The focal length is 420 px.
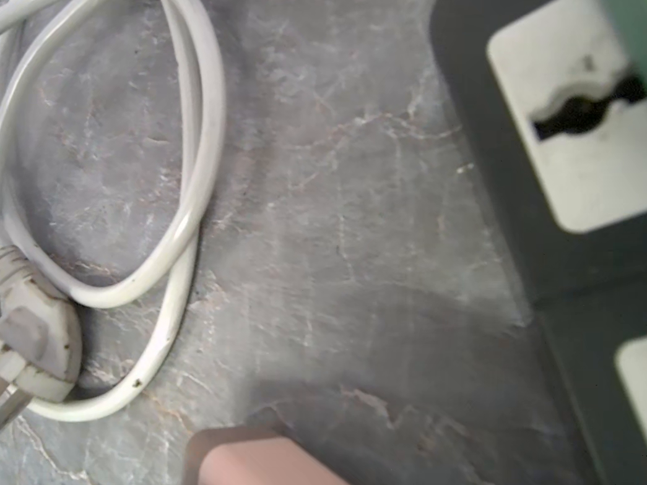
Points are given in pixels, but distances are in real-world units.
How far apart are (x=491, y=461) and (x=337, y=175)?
0.074 meters

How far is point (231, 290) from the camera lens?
125 mm

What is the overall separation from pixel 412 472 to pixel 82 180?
5.95 inches

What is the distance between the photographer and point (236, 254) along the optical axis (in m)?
0.126

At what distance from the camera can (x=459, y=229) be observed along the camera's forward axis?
4.09 inches

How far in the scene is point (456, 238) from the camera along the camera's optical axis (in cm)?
10.4

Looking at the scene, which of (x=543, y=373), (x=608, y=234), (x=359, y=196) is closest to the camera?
(x=608, y=234)

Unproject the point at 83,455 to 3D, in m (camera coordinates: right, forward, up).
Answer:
(-0.089, 0.139, -0.074)

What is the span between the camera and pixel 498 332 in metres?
0.098

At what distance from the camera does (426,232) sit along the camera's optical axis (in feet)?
0.349

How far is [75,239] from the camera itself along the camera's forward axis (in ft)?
0.510

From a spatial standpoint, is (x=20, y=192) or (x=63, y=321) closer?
(x=63, y=321)

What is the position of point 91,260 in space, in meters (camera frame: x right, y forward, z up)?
(-0.090, 0.151, -0.007)

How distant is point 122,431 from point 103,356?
2.6cm

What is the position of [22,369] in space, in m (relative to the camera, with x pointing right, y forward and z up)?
(-0.095, 0.118, -0.037)

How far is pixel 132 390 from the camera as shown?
12.7cm

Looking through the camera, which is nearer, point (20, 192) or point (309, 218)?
point (309, 218)

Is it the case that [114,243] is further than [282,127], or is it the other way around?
[114,243]

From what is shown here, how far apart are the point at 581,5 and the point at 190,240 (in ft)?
0.325

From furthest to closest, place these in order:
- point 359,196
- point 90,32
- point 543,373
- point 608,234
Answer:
point 90,32 → point 359,196 → point 543,373 → point 608,234

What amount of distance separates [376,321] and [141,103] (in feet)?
0.371

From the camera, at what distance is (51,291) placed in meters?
0.138

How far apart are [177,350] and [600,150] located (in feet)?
0.383
